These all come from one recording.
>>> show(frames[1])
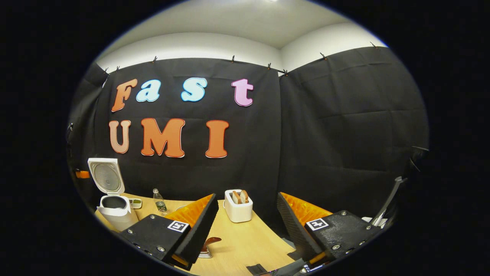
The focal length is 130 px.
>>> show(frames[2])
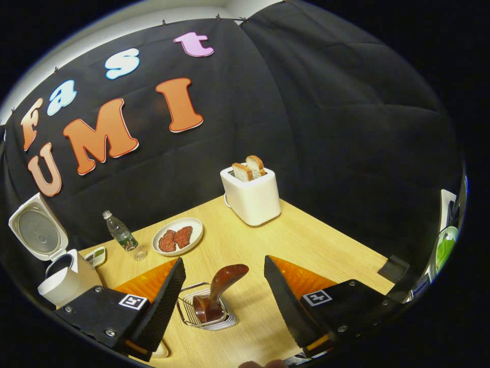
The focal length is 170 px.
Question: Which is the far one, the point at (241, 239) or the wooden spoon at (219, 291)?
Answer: The point at (241, 239)

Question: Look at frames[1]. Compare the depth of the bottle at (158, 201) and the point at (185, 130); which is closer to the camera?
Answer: The bottle at (158, 201)

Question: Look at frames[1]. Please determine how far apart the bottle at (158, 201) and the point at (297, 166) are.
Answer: 95.9 cm

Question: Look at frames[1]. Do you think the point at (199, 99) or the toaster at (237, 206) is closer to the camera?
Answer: The toaster at (237, 206)

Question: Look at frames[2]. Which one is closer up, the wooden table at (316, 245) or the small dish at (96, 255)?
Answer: The wooden table

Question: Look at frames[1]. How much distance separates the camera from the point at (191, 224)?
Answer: 7.3 cm

